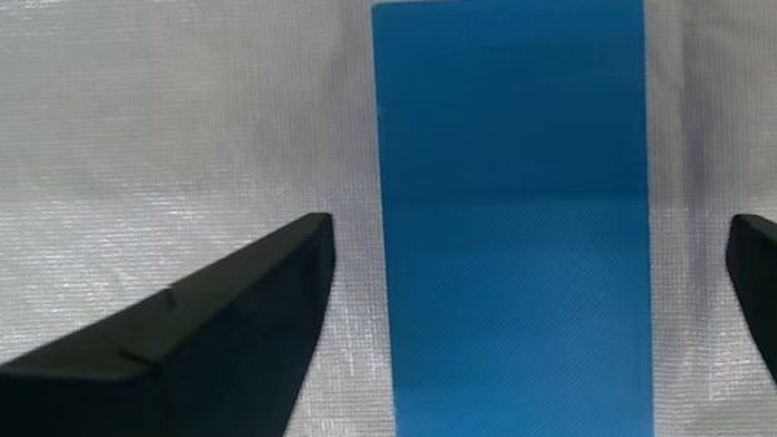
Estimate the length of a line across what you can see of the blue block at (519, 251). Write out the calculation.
Actual span: about 3.8 cm
Edges: (386, 255), (650, 248)
Apparent span = sqrt((650 - 386)^2 + (255 - 248)^2) = 264 px
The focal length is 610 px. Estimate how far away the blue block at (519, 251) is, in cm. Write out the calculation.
Distance = focal length * actual span / apparent span = 610 * 3.8 / 264 = 8.8 cm
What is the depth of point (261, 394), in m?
0.080
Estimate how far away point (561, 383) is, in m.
0.090
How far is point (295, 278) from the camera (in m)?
0.089
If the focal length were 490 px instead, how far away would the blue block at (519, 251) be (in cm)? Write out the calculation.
Distance = focal length * actual span / apparent span = 490 * 3.8 / 264 = 7.1 cm
